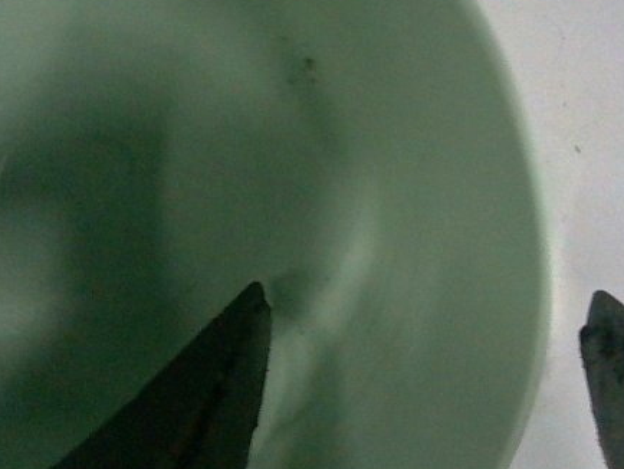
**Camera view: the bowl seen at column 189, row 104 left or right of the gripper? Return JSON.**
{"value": "left"}

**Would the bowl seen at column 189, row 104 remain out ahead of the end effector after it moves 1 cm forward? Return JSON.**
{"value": true}

